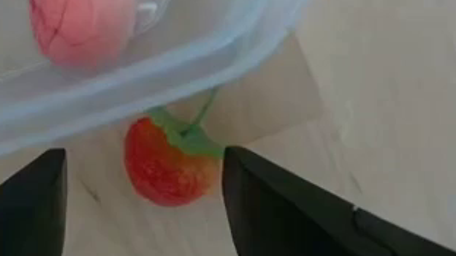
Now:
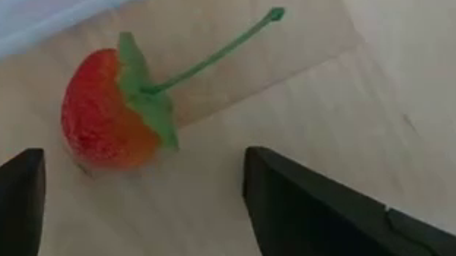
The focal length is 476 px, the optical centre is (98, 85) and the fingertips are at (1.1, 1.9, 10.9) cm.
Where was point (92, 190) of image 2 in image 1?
[99, 212]
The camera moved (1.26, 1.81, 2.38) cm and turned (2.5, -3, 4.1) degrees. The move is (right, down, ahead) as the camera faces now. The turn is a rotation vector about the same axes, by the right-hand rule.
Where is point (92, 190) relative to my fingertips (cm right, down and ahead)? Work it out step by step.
Match in image 1: (99, 212)
Lens distortion: small
With the camera's turn undone = (99, 212) rotated by (-2.5, 3, -4.1) degrees = (134, 233)
Shift in y = 233 − 190 = 43 px
Pixels from centre = 233 − 85 = 148 px
Depth = (focal length × move down − pixels from centre × move ahead) ÷ shift = (476 × 1.81 − 148 × 2.38) ÷ 43 = (861.56 − 352.24) ÷ 43 = 509.32 ÷ 43 = 11.8 cm
Right of the camera = (x − centre x) × depth ÷ focal length = (92 − 98) × 11.8 ÷ 476 = -0.1 cm
Down from the camera = (y − centre y) × depth ÷ focal length = (190 − 85) × 11.8 ÷ 476 = 2.6 cm
From the fingertips = (right, down, depth) − fingertips = (-0.1, 2.6, 11.8) − (1.1, 1.9, 10.9) = (-1.2, 0.7, 0.9) cm
Between the fingers? maybe
